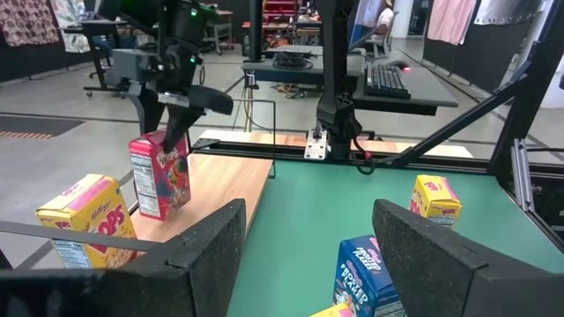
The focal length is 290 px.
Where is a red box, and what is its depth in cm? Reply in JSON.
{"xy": [161, 177], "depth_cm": 41.9}
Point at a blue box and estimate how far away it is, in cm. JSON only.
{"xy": [365, 290], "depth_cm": 27.7}
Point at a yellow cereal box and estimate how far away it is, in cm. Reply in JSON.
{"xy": [86, 210], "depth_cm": 29.7}
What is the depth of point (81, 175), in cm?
219.2
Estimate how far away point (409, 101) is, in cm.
98.0
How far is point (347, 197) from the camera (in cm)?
58.0
